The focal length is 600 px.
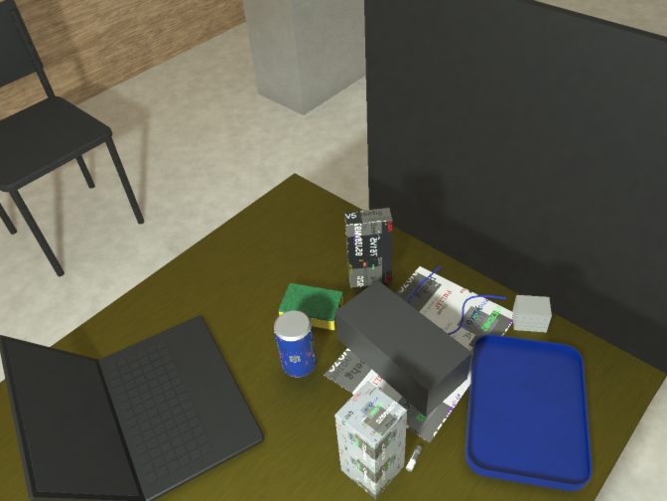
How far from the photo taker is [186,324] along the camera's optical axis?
1.195m

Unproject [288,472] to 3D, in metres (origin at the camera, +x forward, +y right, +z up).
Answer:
(0.983, -0.074, -0.364)

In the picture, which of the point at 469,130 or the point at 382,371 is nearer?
the point at 382,371

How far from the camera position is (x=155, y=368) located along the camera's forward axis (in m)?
1.126

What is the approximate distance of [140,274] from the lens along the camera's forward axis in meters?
2.354

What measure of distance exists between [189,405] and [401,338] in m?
0.395

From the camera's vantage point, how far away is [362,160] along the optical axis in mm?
2779

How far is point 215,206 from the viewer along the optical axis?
102.86 inches

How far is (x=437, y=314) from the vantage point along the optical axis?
1188mm

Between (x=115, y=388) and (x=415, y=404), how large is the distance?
54.4 cm

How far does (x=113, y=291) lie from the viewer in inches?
90.57

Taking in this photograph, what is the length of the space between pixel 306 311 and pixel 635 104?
0.751 metres

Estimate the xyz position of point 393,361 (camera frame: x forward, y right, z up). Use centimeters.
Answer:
(101.8, 10.3, -18.9)

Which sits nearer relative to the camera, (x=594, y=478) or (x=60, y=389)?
(x=594, y=478)

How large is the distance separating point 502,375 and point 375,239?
34.5cm

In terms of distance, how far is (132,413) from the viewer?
3.490 feet

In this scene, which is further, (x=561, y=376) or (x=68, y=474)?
(x=561, y=376)
